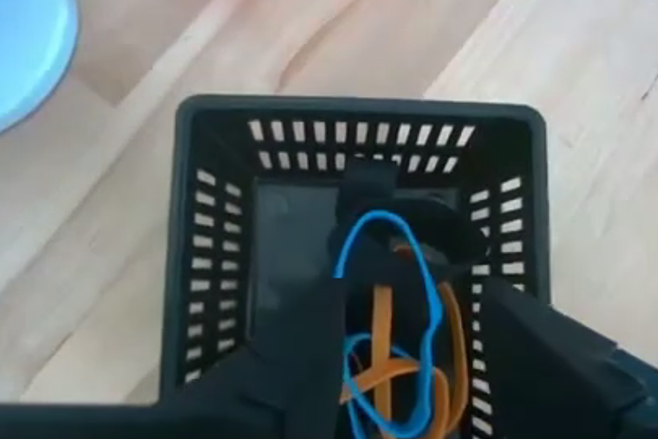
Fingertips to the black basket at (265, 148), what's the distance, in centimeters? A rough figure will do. 9 centimeters
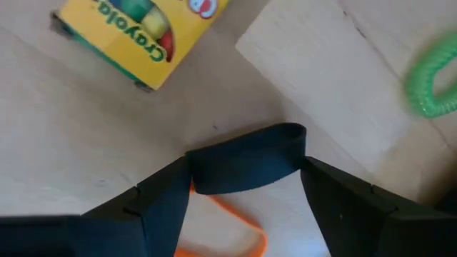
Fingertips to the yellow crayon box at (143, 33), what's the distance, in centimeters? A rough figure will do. 7 centimeters
